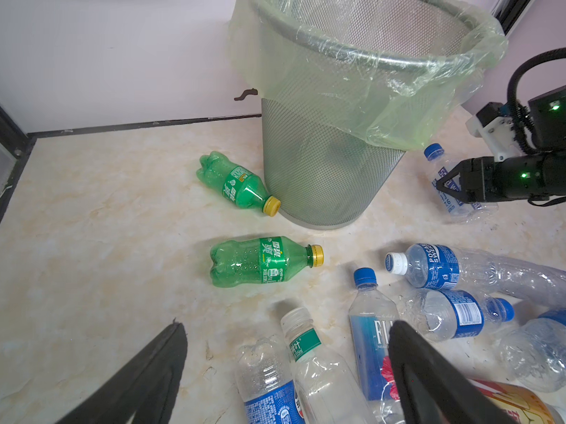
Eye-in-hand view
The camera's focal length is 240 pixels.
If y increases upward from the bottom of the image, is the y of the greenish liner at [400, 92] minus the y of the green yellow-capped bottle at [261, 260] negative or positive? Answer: positive
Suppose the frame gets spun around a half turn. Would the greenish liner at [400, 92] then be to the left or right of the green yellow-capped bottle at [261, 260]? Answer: left
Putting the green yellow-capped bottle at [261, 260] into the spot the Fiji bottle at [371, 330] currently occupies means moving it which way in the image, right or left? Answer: right
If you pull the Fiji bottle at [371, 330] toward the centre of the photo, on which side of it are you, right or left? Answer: left
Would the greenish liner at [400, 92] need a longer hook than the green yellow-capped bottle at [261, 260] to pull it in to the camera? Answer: no
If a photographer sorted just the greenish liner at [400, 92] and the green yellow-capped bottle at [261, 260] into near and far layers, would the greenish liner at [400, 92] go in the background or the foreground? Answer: the foreground
